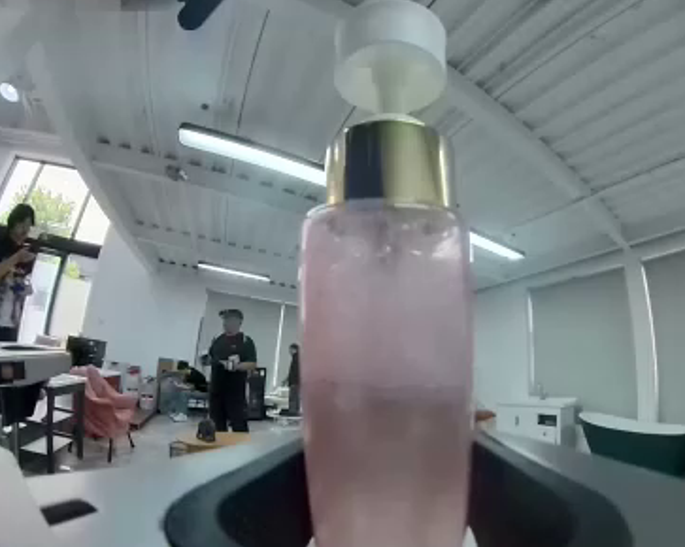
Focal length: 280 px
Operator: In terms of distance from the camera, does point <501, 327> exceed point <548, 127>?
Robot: Yes
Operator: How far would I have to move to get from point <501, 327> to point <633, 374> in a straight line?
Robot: About 2.14 m
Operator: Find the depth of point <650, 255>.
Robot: About 2.24 m
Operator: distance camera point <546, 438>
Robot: About 2.57 m
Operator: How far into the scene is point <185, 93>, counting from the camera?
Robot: About 1.80 m
